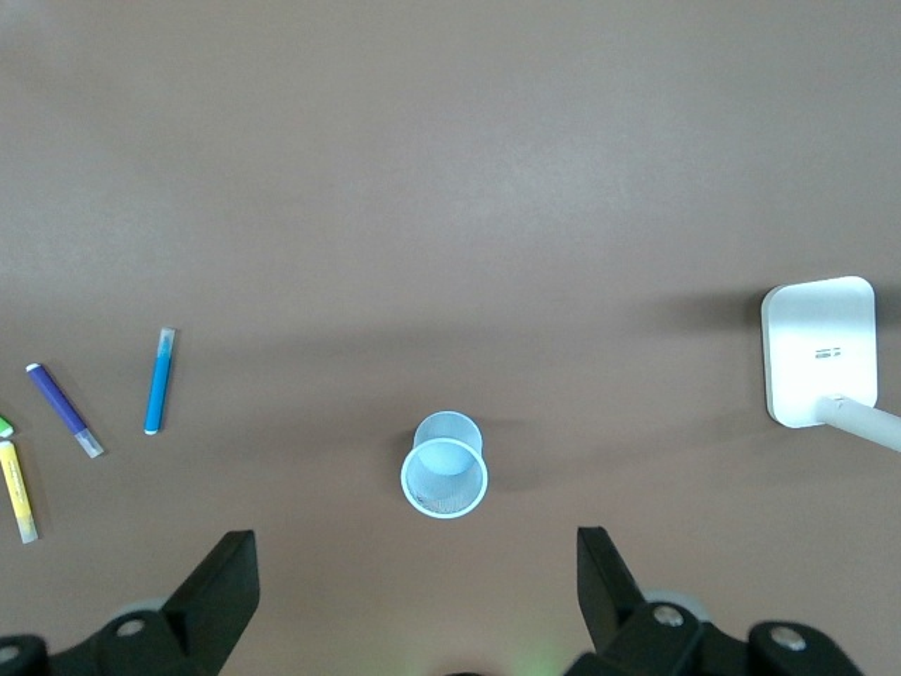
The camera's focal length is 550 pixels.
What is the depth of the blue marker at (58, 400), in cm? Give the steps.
Real span ~ 13.2 cm
Endpoints: (31, 363), (97, 454)
Span in the image = sqrt((97 - 31)**2 + (454 - 363)**2) = 112 px
Distance = focal length * real span / span in the image = 550 * 13.2 / 112 = 64.8 cm
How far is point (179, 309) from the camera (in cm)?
63.9
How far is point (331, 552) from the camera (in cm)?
68.7
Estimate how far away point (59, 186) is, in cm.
61.8
